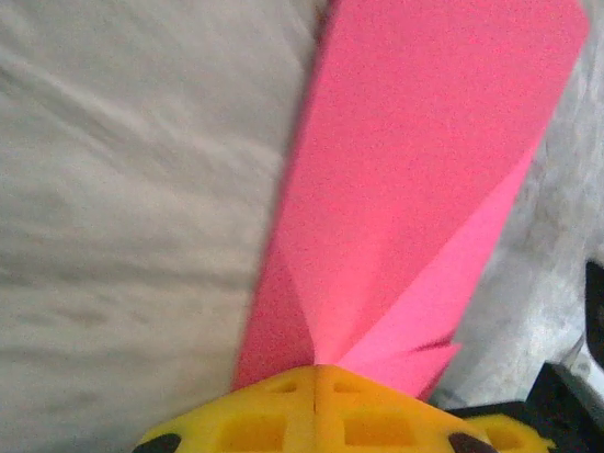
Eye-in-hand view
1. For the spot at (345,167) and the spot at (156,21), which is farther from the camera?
I think the spot at (345,167).
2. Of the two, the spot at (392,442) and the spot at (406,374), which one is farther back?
That would be the spot at (406,374).
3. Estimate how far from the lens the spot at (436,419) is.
The spot at (436,419) sits about 2.6 inches away.
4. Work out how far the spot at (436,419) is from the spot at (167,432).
Close to 1.6 inches.
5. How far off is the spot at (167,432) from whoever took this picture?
The camera is 2.5 inches from the spot at (167,432).
